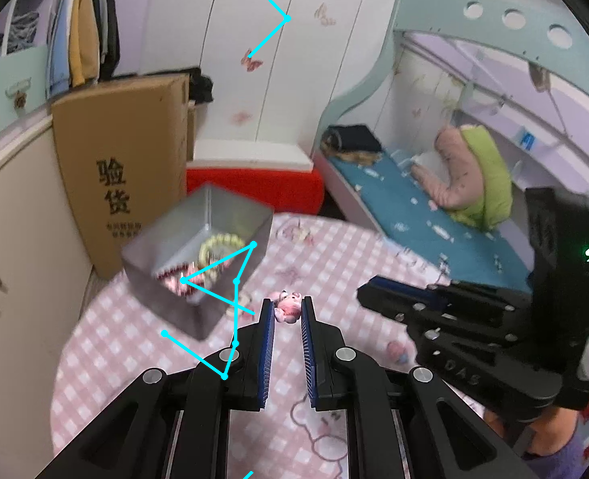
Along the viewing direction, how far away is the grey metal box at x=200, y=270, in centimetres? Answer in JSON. {"value_cm": 26.0}
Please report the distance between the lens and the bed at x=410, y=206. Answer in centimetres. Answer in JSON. {"value_cm": 117.5}
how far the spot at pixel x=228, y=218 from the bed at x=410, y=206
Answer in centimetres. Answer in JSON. {"value_cm": 111.9}
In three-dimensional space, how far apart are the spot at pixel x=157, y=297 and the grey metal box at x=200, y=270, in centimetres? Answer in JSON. {"value_cm": 7.8}
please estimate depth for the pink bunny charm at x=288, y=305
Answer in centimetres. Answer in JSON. {"value_cm": 12.7}
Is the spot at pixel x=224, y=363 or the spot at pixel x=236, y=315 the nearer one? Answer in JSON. {"value": "spot at pixel x=224, y=363"}
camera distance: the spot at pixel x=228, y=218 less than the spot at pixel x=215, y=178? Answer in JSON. {"value": true}
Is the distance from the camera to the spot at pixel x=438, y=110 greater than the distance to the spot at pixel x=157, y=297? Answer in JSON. {"value": true}
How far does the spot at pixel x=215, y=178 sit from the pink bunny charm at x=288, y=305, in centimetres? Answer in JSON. {"value_cm": 113.8}
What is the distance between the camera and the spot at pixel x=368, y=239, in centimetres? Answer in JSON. {"value_cm": 38.1}
